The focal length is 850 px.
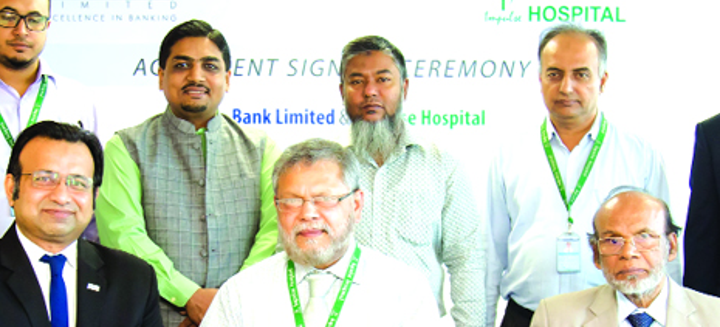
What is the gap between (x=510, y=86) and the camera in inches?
194

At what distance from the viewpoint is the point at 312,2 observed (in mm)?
4900

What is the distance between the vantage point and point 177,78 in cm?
316

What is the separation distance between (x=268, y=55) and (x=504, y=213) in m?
2.00

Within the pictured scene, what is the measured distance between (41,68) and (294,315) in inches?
68.9

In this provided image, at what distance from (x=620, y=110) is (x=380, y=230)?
236 cm

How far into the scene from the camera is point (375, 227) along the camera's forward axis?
314 centimetres

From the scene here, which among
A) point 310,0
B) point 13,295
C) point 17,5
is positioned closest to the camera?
point 13,295

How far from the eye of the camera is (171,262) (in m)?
3.04

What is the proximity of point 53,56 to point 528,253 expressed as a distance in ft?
9.89

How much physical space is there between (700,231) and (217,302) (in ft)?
6.02

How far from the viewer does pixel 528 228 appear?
3320 mm

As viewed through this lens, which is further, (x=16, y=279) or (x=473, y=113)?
(x=473, y=113)

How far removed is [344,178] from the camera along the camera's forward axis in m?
2.39

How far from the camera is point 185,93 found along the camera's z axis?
314 centimetres

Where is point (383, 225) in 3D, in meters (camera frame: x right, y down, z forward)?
(0.08, 0.23, 3.14)

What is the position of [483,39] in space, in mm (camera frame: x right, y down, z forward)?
(703, -702, 4918)

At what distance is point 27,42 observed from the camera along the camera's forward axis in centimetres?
327

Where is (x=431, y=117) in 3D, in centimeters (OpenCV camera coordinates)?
(41, -26, 492)

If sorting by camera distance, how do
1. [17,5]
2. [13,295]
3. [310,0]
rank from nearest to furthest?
1. [13,295]
2. [17,5]
3. [310,0]

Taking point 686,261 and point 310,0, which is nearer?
point 686,261

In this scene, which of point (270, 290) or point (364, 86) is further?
point (364, 86)

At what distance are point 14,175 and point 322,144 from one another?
35.8 inches
